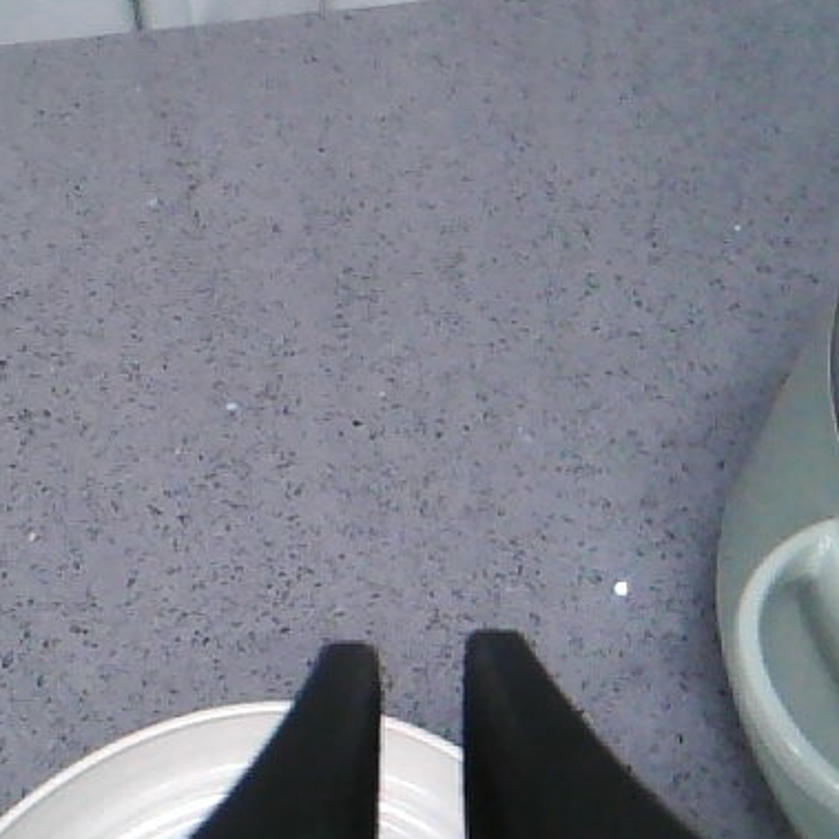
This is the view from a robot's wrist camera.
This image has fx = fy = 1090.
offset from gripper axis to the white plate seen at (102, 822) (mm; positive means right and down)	-83, 140
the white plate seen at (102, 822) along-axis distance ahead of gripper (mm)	145
